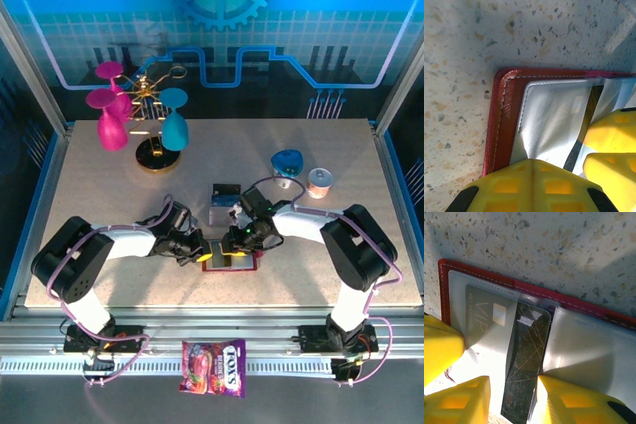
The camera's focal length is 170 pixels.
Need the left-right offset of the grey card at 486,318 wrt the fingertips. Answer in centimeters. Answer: Estimate: 1.6 centimetres to the left.
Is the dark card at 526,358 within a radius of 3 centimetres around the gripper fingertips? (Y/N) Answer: Y
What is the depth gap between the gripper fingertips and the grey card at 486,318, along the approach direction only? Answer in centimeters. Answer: Approximately 2.1 centimetres.
